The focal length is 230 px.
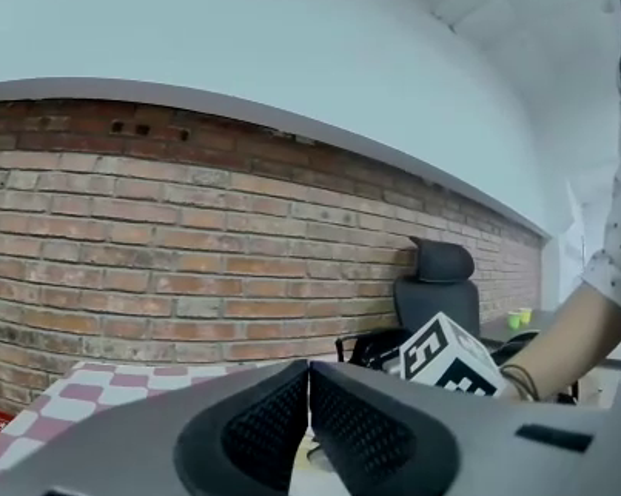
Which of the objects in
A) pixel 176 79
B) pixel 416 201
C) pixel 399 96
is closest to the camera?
pixel 176 79

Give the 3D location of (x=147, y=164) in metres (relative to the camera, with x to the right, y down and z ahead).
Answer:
(-0.442, -0.229, 0.531)

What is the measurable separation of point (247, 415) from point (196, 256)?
583mm

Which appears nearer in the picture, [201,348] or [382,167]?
[201,348]

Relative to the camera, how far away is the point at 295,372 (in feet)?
0.315

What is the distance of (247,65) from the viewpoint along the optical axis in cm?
52.4

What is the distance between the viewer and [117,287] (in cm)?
48.0

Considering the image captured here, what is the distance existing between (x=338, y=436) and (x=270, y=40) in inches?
34.11

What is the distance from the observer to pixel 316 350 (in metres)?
0.699

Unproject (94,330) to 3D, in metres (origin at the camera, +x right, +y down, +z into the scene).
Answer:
(-0.547, 0.211, 0.442)

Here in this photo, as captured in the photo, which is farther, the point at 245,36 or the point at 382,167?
the point at 382,167

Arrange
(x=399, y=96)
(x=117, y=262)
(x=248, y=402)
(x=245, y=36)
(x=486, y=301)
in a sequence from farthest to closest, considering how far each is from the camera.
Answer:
1. (x=486, y=301)
2. (x=399, y=96)
3. (x=245, y=36)
4. (x=117, y=262)
5. (x=248, y=402)

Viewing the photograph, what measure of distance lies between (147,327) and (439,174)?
115.8cm

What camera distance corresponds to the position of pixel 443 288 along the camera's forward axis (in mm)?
791

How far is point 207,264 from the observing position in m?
0.585

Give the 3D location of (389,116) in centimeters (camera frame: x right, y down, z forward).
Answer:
(28.1, -46.9, 74.0)

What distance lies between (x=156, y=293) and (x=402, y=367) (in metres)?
0.580

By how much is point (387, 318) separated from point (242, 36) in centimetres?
105.6

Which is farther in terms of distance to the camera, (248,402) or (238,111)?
(238,111)

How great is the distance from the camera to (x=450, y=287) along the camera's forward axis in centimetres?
81.2

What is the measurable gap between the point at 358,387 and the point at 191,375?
1.889 feet

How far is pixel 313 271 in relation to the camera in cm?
71.6

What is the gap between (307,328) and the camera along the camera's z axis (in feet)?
2.269
